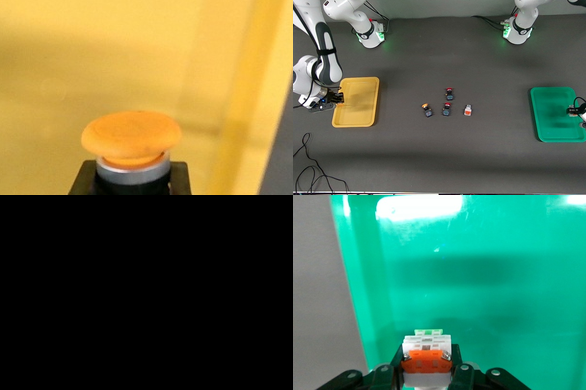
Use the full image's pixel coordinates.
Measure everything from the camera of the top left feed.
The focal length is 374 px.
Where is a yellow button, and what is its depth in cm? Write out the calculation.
Pixel: (130, 142)
Endpoints: (81, 139), (179, 139)
Size in the image = 179 - 81 = 98 px
Physical size ≈ 3.7 cm
Distance from the camera = focal length · physical size / size in the image = 374 · 3.7 / 98 = 14.1 cm
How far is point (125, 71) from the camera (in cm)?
23.2
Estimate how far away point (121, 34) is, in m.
0.23
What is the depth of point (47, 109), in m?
0.24
